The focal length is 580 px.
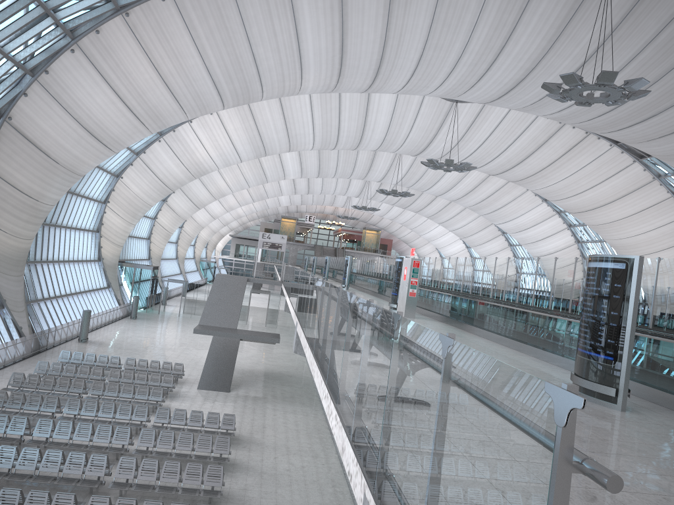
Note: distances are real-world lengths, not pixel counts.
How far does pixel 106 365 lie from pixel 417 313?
598 inches

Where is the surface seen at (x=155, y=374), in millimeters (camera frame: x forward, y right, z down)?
(24172, -7509, 5056)

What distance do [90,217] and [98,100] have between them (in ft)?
59.4

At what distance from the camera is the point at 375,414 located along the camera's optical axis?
142 inches

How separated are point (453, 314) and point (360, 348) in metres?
13.1

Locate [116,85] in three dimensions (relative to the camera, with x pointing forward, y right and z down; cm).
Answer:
(2593, -981, -744)

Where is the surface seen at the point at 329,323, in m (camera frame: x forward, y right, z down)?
(6.72, -0.09, 0.82)

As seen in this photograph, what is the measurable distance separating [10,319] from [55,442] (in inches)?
585

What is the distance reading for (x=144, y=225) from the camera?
59.0 m

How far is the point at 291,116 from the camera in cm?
4372

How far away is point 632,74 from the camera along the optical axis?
2846cm

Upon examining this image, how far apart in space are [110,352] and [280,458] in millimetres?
16809

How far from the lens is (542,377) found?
8904 mm

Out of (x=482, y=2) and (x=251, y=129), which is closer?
(x=482, y=2)

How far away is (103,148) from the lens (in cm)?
2914

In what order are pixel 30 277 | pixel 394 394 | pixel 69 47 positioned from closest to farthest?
1. pixel 394 394
2. pixel 69 47
3. pixel 30 277

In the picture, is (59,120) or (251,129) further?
(251,129)

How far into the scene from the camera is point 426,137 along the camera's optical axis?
154ft

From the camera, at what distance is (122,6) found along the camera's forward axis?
2297cm

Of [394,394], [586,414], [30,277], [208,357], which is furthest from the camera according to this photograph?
[30,277]

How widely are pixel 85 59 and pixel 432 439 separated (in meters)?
26.0

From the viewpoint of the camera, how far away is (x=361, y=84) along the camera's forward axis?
31804 millimetres
